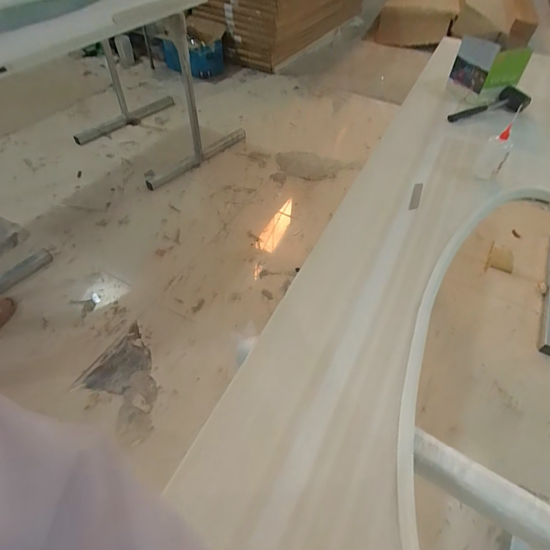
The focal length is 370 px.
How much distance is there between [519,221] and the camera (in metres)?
2.06

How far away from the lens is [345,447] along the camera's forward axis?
18.85 inches

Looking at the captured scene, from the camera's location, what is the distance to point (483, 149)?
83.5cm

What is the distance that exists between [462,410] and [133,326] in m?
1.34

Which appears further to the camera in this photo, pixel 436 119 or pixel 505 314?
pixel 505 314

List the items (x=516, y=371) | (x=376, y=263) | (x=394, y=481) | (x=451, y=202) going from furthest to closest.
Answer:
(x=516, y=371) → (x=451, y=202) → (x=376, y=263) → (x=394, y=481)

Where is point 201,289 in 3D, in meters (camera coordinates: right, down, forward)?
(-0.344, 0.071, 1.721)

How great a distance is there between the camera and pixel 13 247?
5.858 ft

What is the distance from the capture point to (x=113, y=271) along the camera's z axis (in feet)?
5.80

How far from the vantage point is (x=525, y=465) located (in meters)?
1.32

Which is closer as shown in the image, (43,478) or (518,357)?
(43,478)

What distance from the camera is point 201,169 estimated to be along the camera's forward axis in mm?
2398

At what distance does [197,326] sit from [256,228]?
665mm

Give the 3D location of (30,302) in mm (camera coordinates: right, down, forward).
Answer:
(-1048, 118, 1574)

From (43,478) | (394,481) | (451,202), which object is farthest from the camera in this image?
(451,202)

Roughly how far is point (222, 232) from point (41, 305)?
898mm

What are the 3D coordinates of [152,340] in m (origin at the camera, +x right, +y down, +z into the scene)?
(-0.505, 0.269, 1.505)

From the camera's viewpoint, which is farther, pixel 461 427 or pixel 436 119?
pixel 461 427

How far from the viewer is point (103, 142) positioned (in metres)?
2.48

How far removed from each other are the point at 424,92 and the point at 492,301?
3.372 ft

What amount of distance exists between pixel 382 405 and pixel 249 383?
0.628 feet

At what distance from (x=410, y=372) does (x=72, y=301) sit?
5.085 feet

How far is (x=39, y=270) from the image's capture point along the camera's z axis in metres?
1.69
